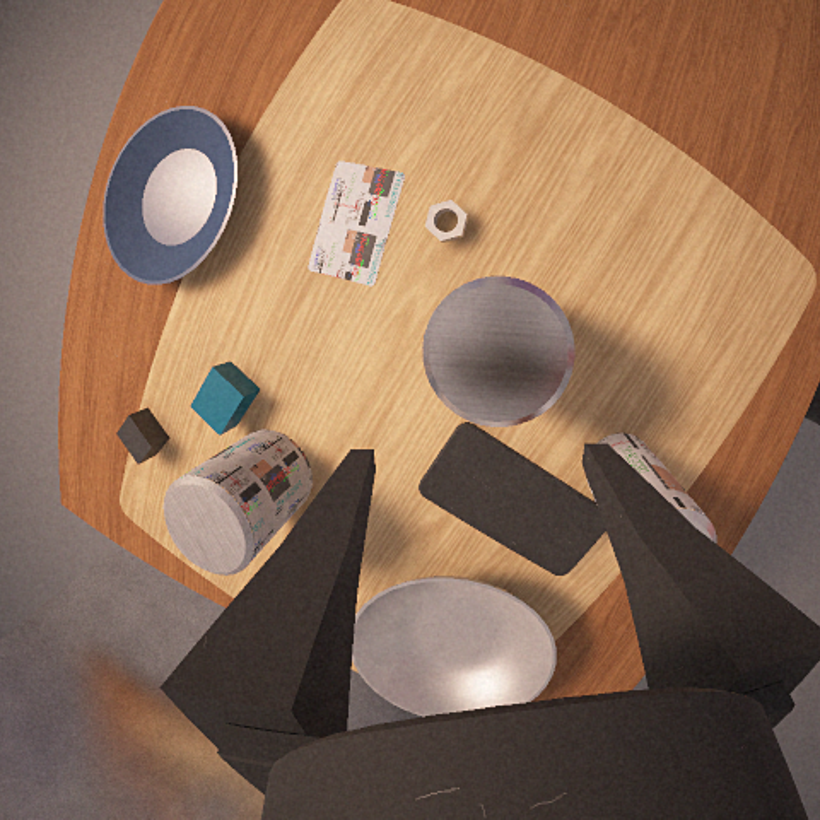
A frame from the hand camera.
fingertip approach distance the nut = 21.4 cm.
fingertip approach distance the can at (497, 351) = 9.3 cm.
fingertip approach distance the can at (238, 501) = 9.7 cm.
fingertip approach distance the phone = 16.1 cm.
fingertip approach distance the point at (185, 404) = 22.0 cm.
